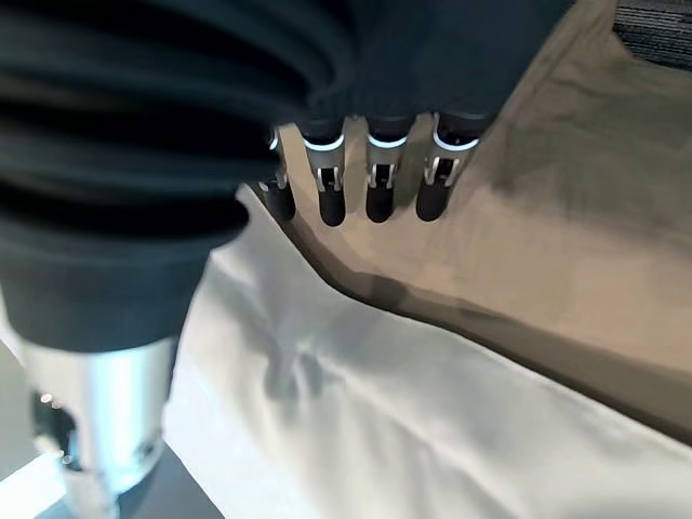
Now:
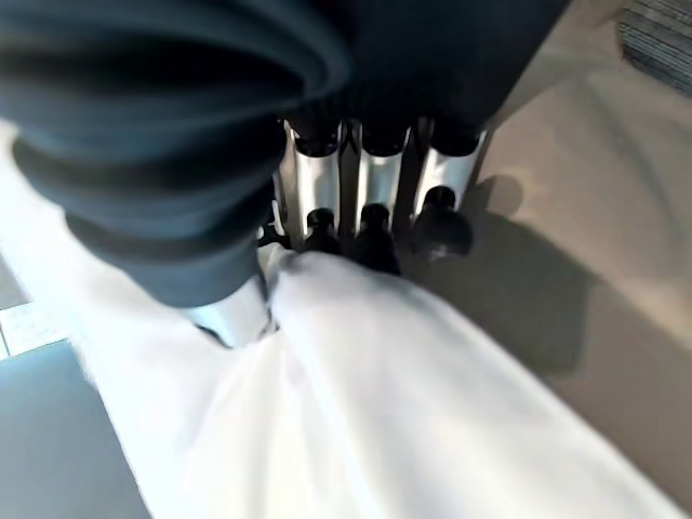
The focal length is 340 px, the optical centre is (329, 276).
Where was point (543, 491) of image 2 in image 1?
out of view
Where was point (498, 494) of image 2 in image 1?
out of view
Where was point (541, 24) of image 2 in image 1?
on the gripper
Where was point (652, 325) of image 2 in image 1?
out of view
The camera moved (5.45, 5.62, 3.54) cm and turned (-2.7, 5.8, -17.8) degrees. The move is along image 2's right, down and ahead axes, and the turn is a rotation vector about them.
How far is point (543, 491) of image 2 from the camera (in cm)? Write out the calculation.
In image 1: out of view, so can't triangulate
Depth by eye ≈ 8.5 cm
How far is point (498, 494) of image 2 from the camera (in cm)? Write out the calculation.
In image 1: out of view, so can't triangulate
Depth by eye ≈ 8.8 cm
